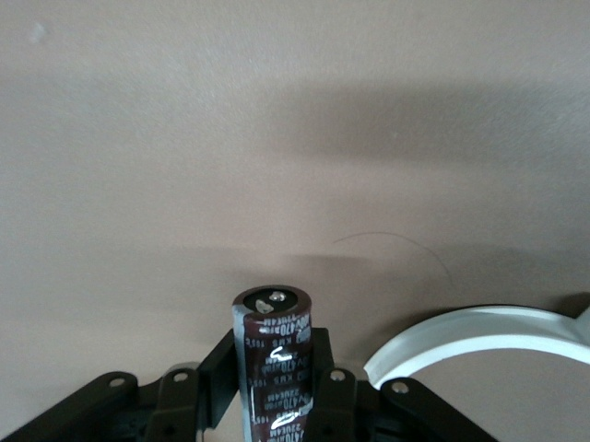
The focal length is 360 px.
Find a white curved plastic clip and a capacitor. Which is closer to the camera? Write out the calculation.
White curved plastic clip: pixel (477, 329), depth: about 17.1 cm
Capacitor: pixel (271, 313), depth: about 12.5 cm
Compare the depths: 12.5 < 17.1
Closer: capacitor
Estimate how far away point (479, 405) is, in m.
0.204
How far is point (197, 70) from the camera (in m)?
0.166
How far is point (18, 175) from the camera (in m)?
0.194
